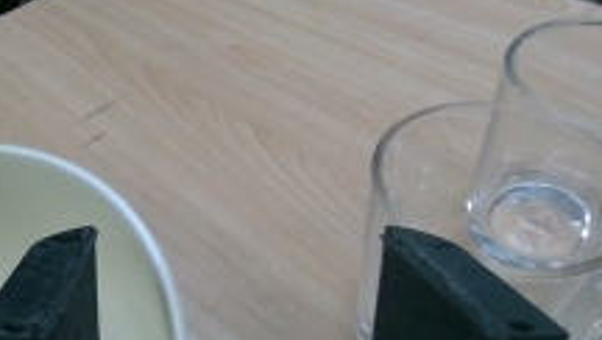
> What distance is the point at (x=104, y=85) from the camera at? In centimetres, please.
about 36.4 cm
> What distance is the point at (x=174, y=43) from the camera at? In centimetres, please.
about 40.0 cm
> What distance is the point at (x=296, y=124) from the camera at? In centimetres, please.
about 34.1 cm
> What distance is the point at (x=263, y=165) from the camera at? In centimetres, please.
about 31.6 cm
> What distance is the point at (x=522, y=299) from the camera at? In centimetres, please.
about 8.2 cm
